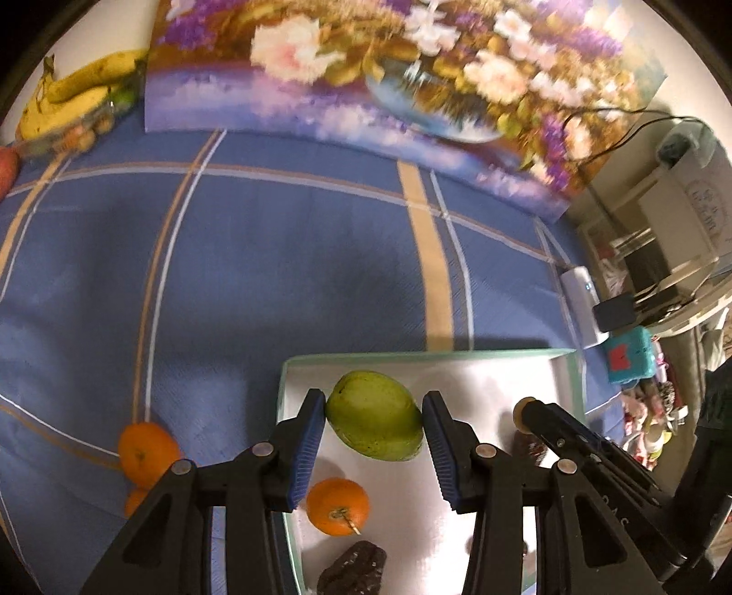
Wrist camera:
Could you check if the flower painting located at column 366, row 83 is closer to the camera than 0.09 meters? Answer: no
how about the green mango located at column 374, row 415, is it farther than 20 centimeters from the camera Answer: no
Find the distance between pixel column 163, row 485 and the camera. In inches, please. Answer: 2.0 inches
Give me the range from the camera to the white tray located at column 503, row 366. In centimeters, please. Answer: 23.0 centimeters
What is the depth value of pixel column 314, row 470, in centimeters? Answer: 15.0 centimeters
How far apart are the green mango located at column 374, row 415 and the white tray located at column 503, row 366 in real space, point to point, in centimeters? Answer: 17.0 centimeters
